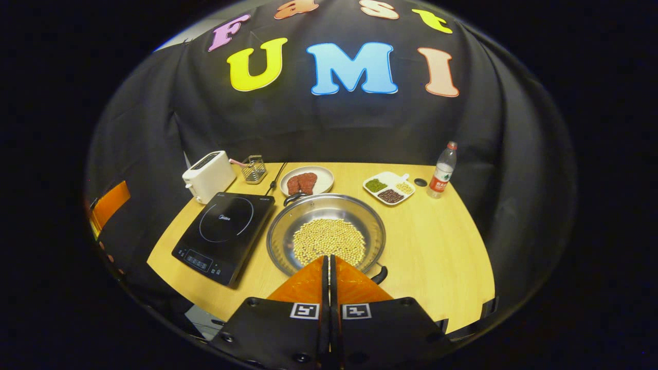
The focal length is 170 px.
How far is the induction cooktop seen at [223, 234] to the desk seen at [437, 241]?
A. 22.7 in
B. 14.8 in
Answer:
A. 22.7 in
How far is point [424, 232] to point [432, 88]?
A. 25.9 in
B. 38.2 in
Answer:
A. 25.9 in
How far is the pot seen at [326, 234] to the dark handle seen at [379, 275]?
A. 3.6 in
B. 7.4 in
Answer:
B. 7.4 in
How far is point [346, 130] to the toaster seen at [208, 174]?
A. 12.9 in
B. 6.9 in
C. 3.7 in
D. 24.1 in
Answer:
D. 24.1 in
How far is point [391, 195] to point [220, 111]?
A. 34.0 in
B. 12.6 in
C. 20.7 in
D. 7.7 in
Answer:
A. 34.0 in
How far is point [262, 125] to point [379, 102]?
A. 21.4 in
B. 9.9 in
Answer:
A. 21.4 in
